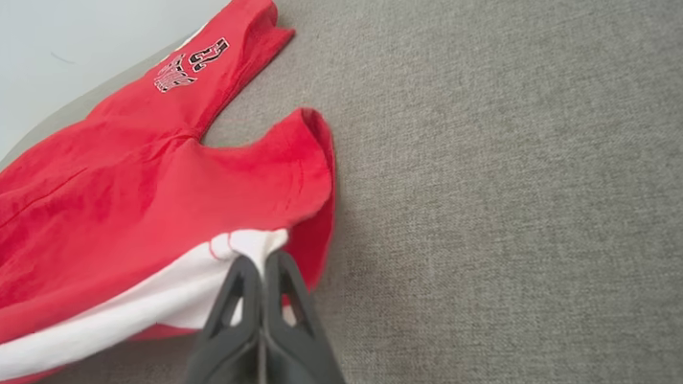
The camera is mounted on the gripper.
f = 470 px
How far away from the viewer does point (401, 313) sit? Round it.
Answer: That's 13 cm.
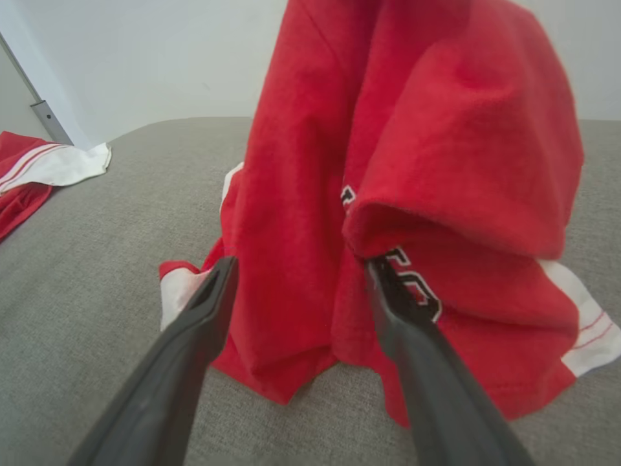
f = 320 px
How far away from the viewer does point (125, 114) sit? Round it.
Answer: That's 83 cm.
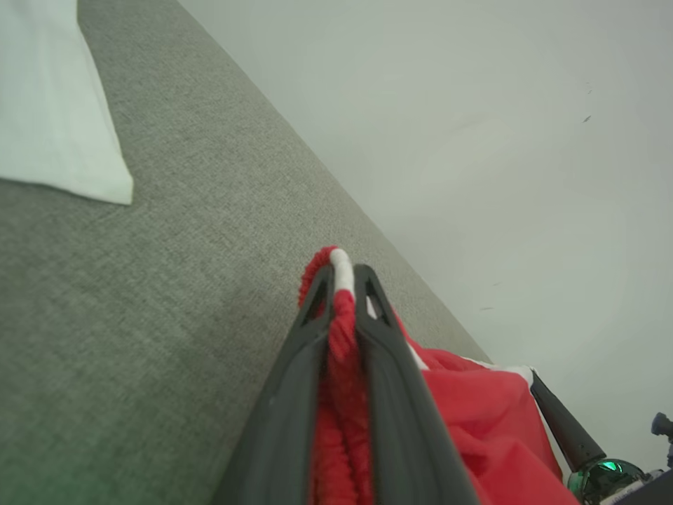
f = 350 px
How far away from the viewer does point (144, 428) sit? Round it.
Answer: That's 7 cm.
